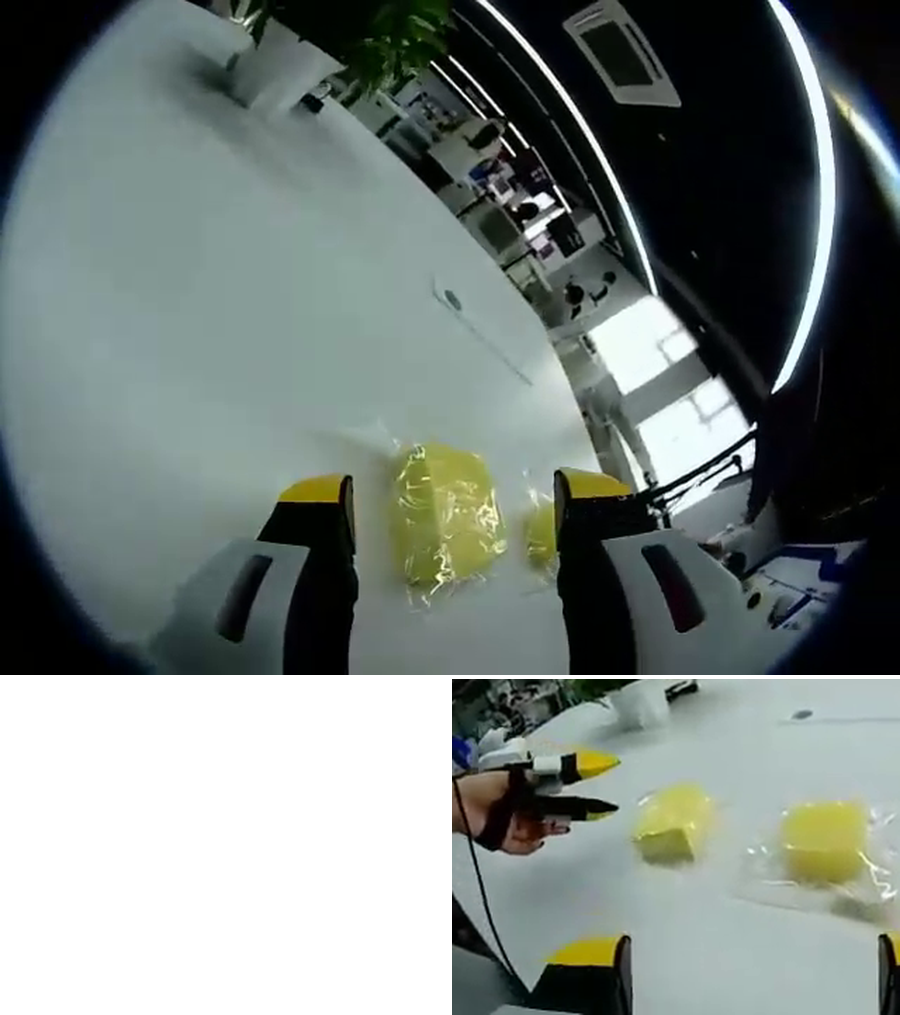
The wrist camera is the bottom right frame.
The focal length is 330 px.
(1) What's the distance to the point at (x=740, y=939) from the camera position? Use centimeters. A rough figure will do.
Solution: 27 centimeters
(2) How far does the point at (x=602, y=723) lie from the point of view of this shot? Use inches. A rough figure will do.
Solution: 44 inches
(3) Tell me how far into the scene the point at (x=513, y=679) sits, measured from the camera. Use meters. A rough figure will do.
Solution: 4.92 meters
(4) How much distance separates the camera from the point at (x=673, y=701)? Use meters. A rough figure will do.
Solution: 0.97 meters
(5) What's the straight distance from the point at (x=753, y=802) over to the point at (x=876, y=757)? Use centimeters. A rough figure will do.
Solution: 18 centimeters
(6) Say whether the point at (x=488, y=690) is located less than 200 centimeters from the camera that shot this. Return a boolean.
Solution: false
